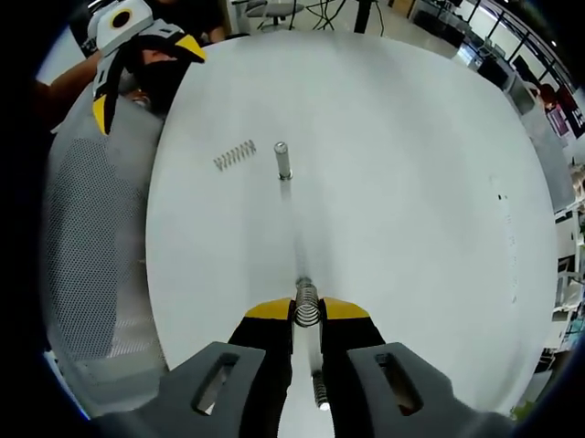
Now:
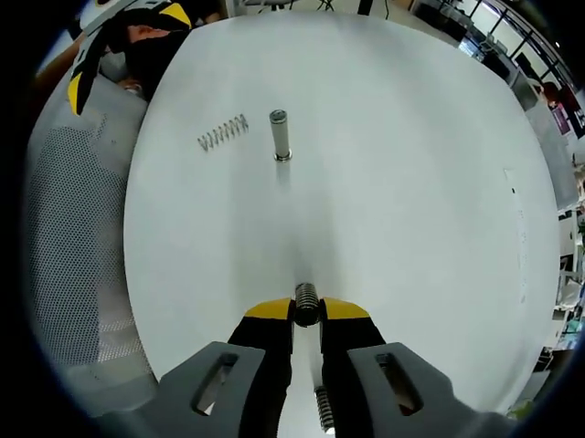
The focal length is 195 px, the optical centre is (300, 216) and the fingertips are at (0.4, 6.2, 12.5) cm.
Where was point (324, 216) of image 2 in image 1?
[323, 226]
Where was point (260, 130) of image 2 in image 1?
[266, 153]
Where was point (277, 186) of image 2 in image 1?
[280, 201]
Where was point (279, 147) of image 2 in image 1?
[282, 168]
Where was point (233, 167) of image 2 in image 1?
[244, 185]
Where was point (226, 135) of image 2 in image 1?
[237, 157]
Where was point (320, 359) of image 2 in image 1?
[319, 358]
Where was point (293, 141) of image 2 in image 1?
[295, 163]
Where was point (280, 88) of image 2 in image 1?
[282, 113]
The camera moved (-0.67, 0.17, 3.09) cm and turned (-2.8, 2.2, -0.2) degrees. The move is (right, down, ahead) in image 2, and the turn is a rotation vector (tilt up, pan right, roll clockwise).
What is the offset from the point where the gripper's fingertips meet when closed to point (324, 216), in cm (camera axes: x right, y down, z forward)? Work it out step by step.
Match in image 1: (323, 226)
Lens distortion: too large to triangulate
Depth ≈ 15.9 cm
Right of the camera = (x − centre x) × depth ÷ focal length = (324 − 300) × 15.9 ÷ 195 = 2.0 cm
Down from the camera = (y − centre y) × depth ÷ focal length = (216 − 216) × 15.9 ÷ 195 = 0.0 cm
From the fingertips = (right, down, depth) − fingertips = (2.0, 0.0, 15.9) − (0.4, 6.2, 12.5) = (1.6, -6.2, 3.4) cm
Between the fingers? no
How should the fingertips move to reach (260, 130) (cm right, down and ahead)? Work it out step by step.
Match in image 1: (266, 153)
Lens distortion: too large to triangulate
Depth ≈ 17.5 cm
Right of the camera ≈ -3.9 cm
Down from the camera ≈ -8.5 cm
From the fingertips = (right, down, depth) − fingertips = (-3.9, -8.5, 17.5) − (0.4, 6.2, 12.5) = (-4.3, -14.7, 5.0) cm
Between the fingers? no
